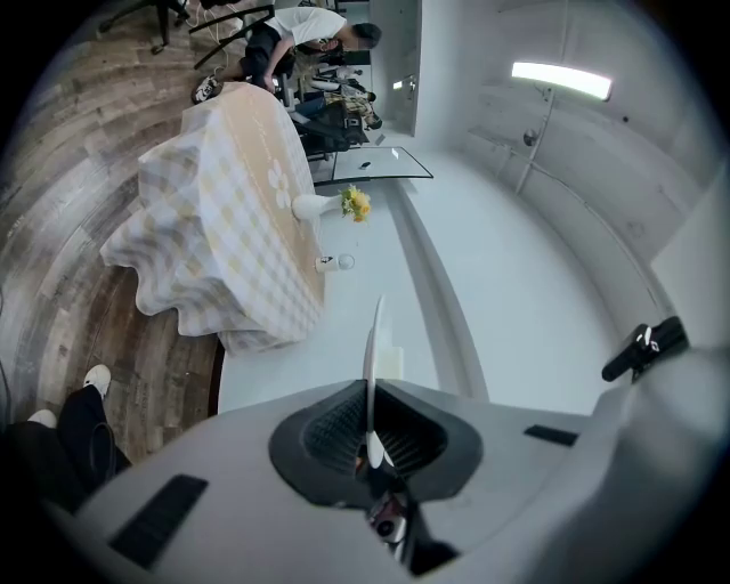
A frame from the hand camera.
The range from the camera to the small vase near x=315, y=208 is 63.9 centimeters.
Looking through the camera, the point at x=481, y=165 is about 210.4 centimeters away.
Going straight from the point at x=361, y=242 to the small vase near x=315, y=208 covers 69.0 centimeters.
From the viewpoint of this photo, the point at x=305, y=176 is 81.6 centimeters away.
In this image, the depth of the point at x=508, y=331 is roughly 73.3 centimeters.
A string stretched from the point at x=305, y=176 to the point at x=481, y=165 would measure 289.8 centimeters.
The photo places the point at x=463, y=295 at a depth of 85.0 centimeters.
The photo places the point at x=361, y=242 at a depth of 130.7 centimeters.
